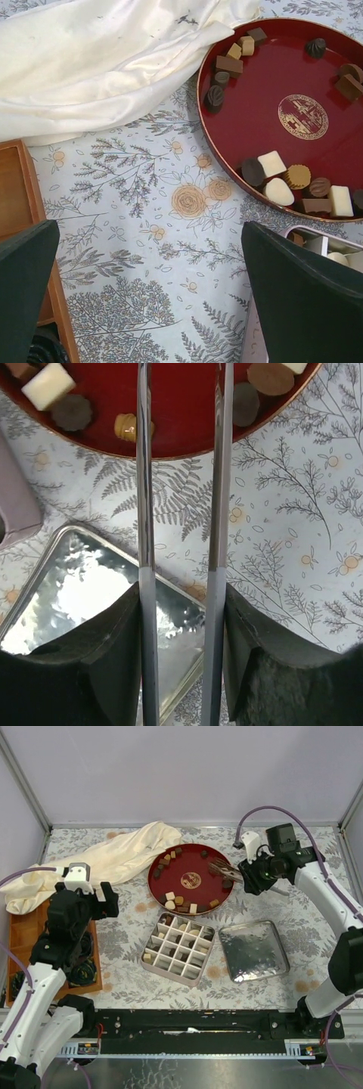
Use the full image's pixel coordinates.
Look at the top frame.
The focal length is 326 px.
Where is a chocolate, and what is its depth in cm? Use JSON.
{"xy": [286, 178], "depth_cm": 37.5}
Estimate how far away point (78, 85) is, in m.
0.361
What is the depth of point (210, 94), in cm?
40.6
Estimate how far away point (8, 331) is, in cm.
9.9
